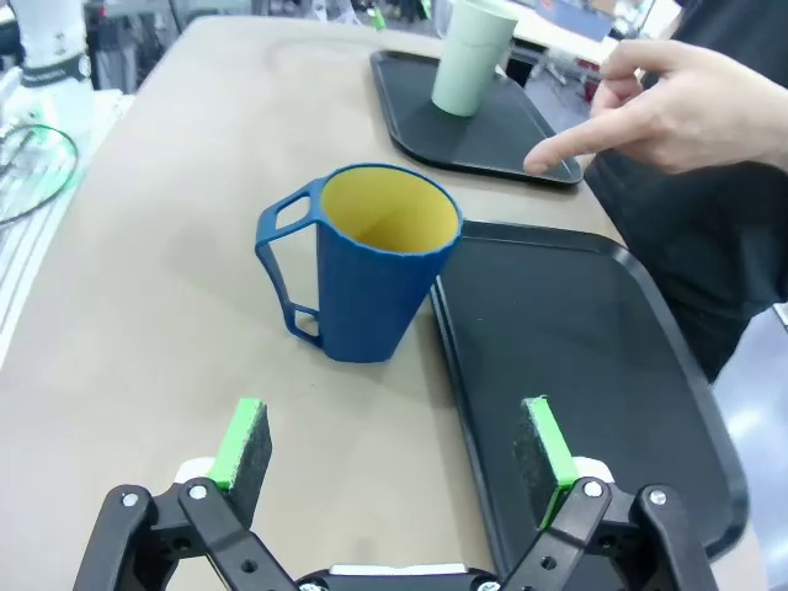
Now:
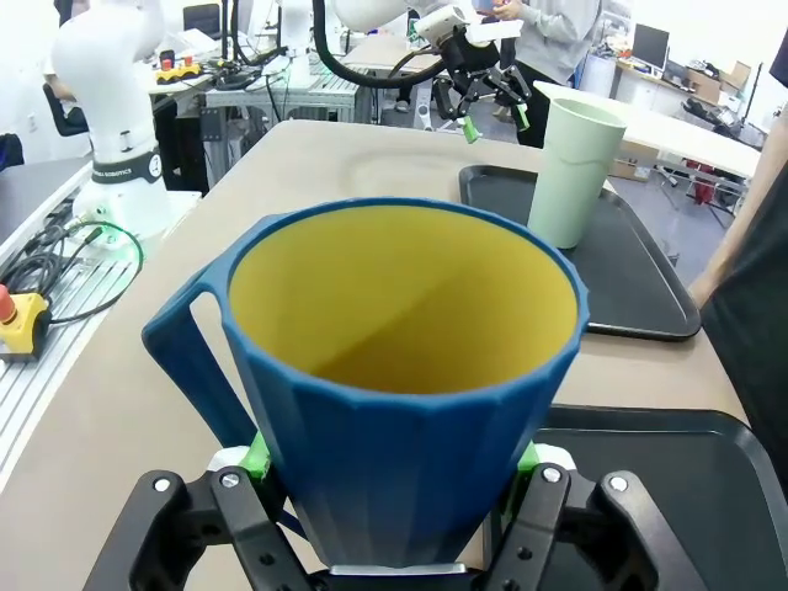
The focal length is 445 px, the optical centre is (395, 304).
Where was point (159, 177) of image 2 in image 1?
[88, 77]
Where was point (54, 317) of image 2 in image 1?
[0, 219]
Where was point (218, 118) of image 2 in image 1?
[115, 28]
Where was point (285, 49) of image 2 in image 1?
out of view
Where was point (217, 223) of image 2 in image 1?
[162, 103]
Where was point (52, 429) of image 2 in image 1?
[48, 284]
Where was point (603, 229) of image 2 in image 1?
[497, 103]
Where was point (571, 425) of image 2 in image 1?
[484, 234]
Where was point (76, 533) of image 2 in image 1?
[93, 361]
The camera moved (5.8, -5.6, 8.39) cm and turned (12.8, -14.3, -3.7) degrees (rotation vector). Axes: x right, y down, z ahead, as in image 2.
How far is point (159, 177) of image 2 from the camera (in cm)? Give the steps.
In image 1: (88, 77)
Lens distortion: too large to triangulate
Depth by eye ≈ 66.0 cm
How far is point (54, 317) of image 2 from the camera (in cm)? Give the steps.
In image 1: (0, 219)
Lens distortion: too large to triangulate
Depth by eye ≈ 52.7 cm
